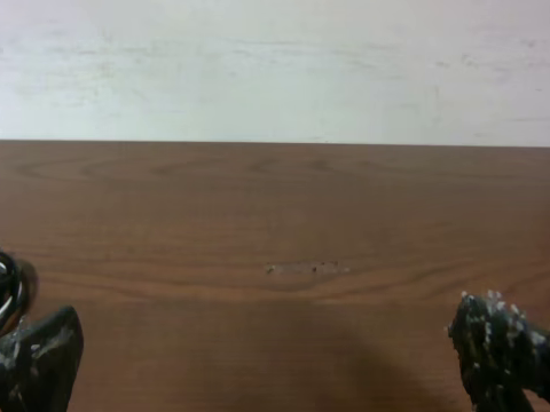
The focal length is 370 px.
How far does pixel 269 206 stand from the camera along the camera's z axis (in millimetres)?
453

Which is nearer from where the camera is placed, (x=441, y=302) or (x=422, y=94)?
(x=441, y=302)

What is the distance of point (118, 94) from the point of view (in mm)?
566

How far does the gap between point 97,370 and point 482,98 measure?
638 millimetres

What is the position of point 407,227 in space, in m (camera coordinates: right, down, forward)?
(0.150, 0.024, 0.430)

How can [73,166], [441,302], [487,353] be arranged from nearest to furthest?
1. [487,353]
2. [441,302]
3. [73,166]

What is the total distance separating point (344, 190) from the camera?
19.50 inches

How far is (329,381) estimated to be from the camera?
10.36 inches

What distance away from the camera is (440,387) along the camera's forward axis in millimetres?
265

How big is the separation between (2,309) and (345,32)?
528 mm

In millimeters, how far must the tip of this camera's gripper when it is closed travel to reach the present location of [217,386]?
187

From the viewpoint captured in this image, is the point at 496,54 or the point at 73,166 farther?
the point at 496,54

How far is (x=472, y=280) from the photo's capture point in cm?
36.0

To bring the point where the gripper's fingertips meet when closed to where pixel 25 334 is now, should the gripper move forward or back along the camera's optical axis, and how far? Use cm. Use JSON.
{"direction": "back", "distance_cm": 2.1}

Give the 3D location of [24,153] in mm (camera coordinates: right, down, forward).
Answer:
(-379, -79, 540)

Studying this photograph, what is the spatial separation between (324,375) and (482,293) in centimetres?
17.8

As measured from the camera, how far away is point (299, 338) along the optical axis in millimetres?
293

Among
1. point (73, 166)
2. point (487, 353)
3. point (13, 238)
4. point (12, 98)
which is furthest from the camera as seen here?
point (12, 98)

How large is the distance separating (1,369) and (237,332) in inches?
9.46

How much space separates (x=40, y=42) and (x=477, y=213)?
643 mm

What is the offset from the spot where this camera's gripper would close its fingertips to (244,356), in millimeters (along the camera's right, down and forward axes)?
(-18, 78, 181)

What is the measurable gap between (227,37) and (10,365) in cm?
54.2

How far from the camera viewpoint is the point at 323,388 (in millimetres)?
259

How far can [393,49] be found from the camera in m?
0.556

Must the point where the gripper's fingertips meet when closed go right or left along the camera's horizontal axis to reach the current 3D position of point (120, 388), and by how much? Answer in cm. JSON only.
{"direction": "left", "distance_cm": 10.1}

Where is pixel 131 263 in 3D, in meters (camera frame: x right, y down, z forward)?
(-0.139, 0.056, 0.353)

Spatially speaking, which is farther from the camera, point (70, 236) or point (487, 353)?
point (70, 236)
